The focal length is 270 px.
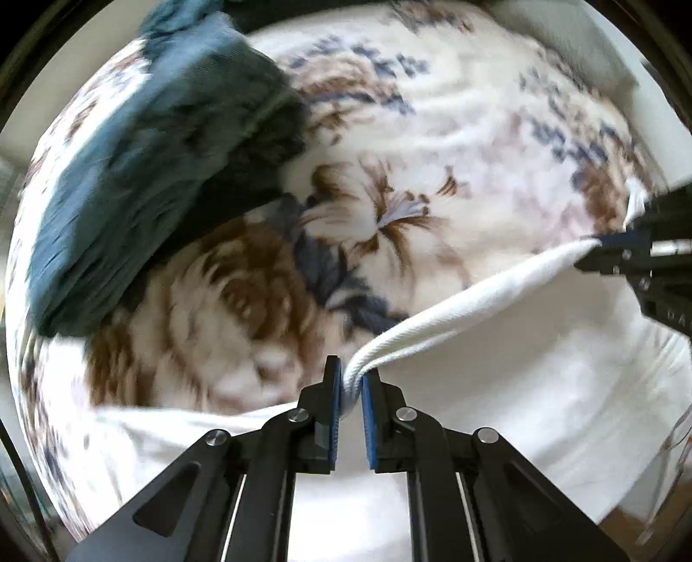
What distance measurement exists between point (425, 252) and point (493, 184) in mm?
117

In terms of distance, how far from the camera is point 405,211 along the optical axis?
0.236m

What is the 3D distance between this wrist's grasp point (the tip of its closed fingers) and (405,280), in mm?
116

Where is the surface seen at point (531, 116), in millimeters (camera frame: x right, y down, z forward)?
(266, -256, 249)

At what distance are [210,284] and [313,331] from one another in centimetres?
11.6

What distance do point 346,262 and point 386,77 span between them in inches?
10.89

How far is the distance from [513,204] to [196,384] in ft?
1.229

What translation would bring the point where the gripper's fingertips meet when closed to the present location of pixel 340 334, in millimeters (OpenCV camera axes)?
(-6, -1, 91)

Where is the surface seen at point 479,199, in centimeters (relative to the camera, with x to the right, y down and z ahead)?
(13.4, -9.5, 23.3)

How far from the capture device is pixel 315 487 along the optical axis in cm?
18.4

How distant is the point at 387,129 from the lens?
254 millimetres

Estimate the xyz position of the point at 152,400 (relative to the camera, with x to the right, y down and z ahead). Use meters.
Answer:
(-0.223, 0.122, 0.224)

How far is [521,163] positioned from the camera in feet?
0.776

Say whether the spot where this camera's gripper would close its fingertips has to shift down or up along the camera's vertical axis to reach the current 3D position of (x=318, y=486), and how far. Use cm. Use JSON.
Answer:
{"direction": "down", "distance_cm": 13.1}

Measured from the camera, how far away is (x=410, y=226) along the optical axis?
233 mm

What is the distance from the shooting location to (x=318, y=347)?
8.69 inches

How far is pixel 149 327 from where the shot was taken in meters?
0.238

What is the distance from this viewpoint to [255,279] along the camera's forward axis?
0.776 ft

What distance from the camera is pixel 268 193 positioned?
0.822 ft

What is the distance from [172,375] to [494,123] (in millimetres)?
480

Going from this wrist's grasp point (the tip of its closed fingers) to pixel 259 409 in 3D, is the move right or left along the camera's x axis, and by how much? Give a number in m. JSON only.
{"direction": "left", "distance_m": 0.079}

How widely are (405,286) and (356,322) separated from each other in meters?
0.052
